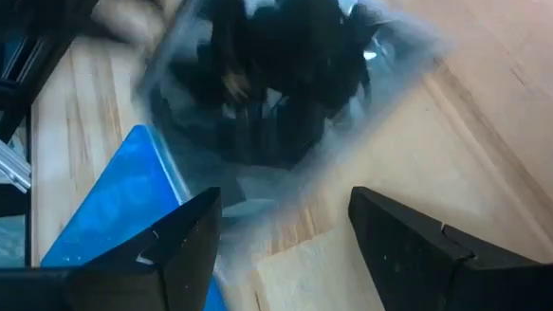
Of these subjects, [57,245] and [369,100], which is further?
[57,245]

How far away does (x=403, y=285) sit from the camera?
3.25 inches

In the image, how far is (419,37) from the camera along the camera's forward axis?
0.328ft

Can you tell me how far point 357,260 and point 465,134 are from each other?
0.170 ft

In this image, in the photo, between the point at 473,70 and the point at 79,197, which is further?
the point at 79,197

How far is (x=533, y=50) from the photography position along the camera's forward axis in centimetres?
8.2

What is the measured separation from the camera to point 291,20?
5.12 inches

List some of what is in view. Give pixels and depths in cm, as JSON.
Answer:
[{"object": "blue case", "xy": [115, 210], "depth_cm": 20.1}, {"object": "blurred dark case", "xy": [267, 86], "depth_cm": 13.5}]

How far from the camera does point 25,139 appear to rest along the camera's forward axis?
0.340 meters

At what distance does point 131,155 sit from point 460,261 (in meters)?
0.188

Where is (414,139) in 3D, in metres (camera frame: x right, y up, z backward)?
(0.043, 0.005, -0.098)

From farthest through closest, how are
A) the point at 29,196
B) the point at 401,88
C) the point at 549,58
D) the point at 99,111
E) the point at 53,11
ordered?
1. the point at 29,196
2. the point at 99,111
3. the point at 53,11
4. the point at 401,88
5. the point at 549,58

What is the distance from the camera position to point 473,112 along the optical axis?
8.9cm

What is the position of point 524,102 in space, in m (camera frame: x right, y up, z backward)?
(0.065, 0.014, -0.083)

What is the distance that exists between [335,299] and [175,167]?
0.348 ft

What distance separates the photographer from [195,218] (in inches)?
3.09

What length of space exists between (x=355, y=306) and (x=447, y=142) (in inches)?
2.38

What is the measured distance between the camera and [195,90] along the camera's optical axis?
0.164m
